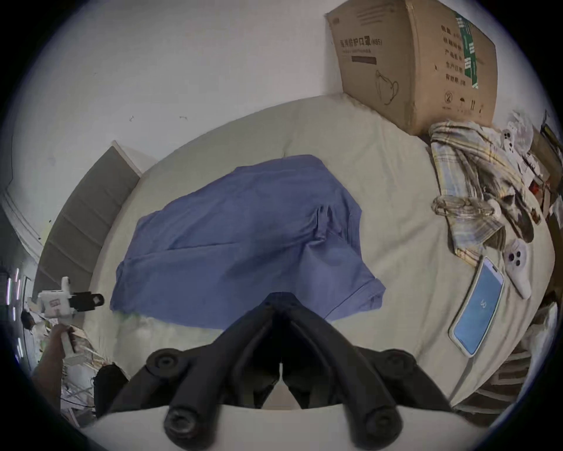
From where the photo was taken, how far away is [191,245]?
297mm

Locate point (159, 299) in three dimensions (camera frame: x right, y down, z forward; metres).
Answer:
(-0.233, 0.140, 0.242)

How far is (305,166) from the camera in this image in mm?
338

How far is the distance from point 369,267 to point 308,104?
758 mm

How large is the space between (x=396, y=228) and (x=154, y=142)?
4.323 feet

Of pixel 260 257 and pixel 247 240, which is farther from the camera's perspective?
pixel 247 240

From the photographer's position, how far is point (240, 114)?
2.600 ft

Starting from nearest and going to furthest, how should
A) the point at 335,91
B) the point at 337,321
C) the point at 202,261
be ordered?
the point at 337,321 → the point at 202,261 → the point at 335,91

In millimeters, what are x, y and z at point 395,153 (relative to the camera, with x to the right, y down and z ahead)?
(272, -173, 312)

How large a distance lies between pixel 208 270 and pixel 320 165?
0.297 metres

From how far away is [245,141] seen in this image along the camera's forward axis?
54.2 cm

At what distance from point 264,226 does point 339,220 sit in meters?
0.121

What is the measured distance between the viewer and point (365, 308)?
17.5 cm

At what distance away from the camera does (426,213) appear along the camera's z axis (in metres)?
0.215

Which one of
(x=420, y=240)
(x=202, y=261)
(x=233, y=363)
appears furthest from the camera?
(x=202, y=261)

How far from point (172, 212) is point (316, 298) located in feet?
1.340

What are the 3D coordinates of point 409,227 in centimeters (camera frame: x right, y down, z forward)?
(20.3, 0.3, 21.4)

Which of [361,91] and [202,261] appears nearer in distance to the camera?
[202,261]

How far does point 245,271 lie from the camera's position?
23.6 cm

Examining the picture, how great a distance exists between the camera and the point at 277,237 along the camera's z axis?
254 mm

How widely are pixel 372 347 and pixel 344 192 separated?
0.802 ft

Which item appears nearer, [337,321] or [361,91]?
[337,321]

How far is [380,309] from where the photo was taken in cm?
16.8
